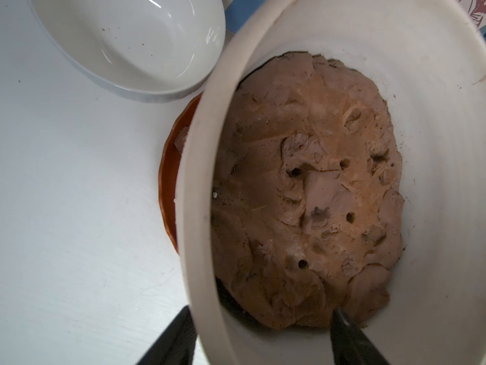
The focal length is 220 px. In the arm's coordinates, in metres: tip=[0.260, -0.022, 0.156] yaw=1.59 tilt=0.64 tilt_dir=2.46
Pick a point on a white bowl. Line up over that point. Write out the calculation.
White bowl: pixel (146, 46)
Spot straight below the gripper: (239, 285)
Offset right in the picture ≈ -0.053 m
Offset up in the picture ≈ 0.174 m
Picture right, in the arm's axes = (cos(yaw), sin(yaw)) = (cos(1.59), sin(1.59)) = (-0.019, 1.000)
Picture up, in the arm's axes = (-sin(yaw), cos(yaw)) = (-1.000, -0.019)
Move = offset right · picture right + offset up · picture up = -0.053 · (-0.019, 1.000) + 0.174 · (-1.000, -0.019) = (-0.173, -0.056) m
Goal = tip + move = (0.260, -0.022) + (-0.173, -0.056) = (0.087, -0.078) m
Length of the move = √((-0.173)² + (-0.056)²) = 0.182 m
Lined up before moving (within 0.02 m)? 0.182 ≥ 0.02, so no
